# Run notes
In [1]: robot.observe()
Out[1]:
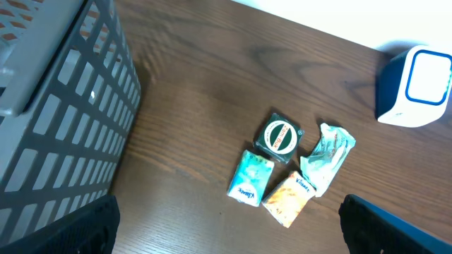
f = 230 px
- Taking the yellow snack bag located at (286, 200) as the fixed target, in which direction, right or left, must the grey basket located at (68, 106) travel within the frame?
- Right.
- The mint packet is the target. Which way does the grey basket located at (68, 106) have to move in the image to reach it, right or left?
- Right.
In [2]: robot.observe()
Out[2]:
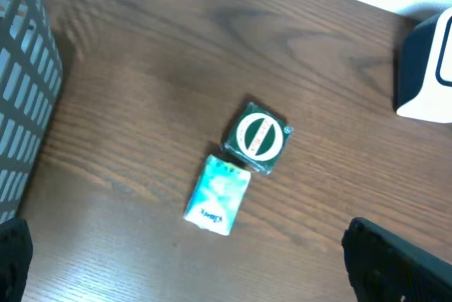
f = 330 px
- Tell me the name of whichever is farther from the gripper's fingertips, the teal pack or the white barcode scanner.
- The white barcode scanner.
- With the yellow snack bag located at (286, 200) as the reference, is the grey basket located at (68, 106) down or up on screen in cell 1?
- Up.
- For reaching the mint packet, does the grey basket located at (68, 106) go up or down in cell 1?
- Down.
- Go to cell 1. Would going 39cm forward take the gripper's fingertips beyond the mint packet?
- Yes.
